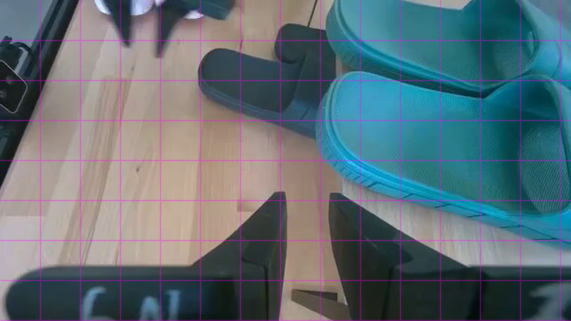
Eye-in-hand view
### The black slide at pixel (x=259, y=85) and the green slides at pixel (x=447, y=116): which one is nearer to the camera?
green slides

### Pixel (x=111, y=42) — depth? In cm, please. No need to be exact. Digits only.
40

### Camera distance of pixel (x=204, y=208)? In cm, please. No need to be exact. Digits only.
32

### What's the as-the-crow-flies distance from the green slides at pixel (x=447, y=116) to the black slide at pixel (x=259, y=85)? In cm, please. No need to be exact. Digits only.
24

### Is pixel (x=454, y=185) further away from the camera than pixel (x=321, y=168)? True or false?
false

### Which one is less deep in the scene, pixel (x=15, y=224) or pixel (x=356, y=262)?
pixel (x=356, y=262)

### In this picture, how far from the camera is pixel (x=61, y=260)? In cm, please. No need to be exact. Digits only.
27

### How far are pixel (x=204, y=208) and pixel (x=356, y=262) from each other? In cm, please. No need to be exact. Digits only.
27

